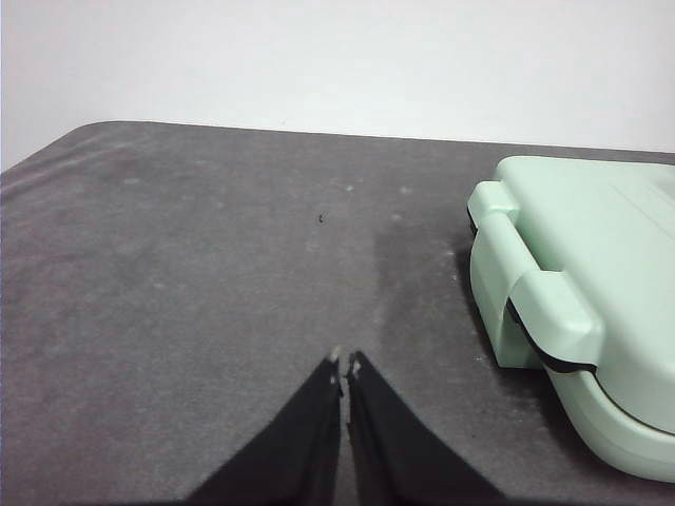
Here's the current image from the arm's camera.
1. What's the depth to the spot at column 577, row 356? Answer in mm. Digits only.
222
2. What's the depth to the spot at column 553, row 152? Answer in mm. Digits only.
696
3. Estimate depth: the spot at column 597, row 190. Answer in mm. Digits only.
337
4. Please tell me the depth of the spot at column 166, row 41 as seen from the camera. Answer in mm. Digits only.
646
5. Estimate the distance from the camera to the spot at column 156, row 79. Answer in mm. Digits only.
670
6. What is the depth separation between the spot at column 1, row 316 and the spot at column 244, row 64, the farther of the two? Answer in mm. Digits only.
339
